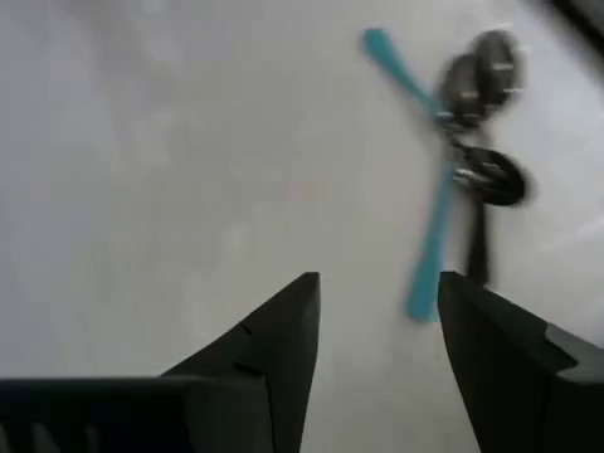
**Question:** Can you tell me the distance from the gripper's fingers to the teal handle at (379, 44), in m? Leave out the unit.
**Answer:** 0.245

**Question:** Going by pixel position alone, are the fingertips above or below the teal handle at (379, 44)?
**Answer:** below

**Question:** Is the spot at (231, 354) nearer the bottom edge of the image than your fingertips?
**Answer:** yes

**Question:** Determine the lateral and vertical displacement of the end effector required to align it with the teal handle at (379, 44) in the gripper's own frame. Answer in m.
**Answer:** 0.009 right, 0.075 up

